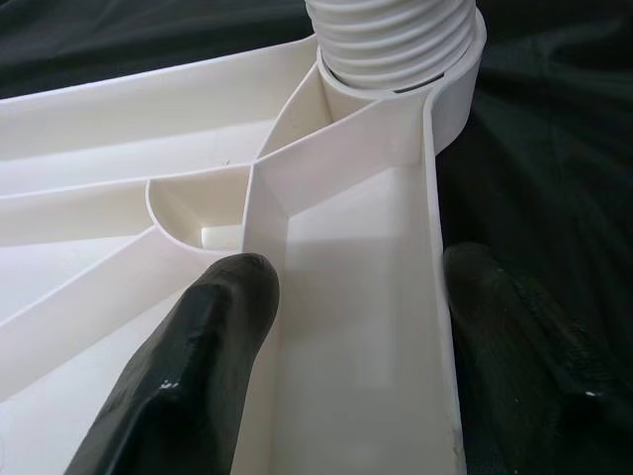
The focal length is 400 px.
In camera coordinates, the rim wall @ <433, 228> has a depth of 10.3 centimetres.
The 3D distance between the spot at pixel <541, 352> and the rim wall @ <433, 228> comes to 4.7 centimetres.
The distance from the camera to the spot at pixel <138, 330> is 13.5 centimetres.
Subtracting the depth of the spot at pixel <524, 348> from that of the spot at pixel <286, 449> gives 3.3 centimetres.
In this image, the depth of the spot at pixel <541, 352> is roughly 6.0 centimetres.
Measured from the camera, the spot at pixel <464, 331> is 8.9 centimetres away.
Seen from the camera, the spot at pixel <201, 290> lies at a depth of 7.3 centimetres.
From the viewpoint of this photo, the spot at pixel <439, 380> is 8.5 centimetres away.
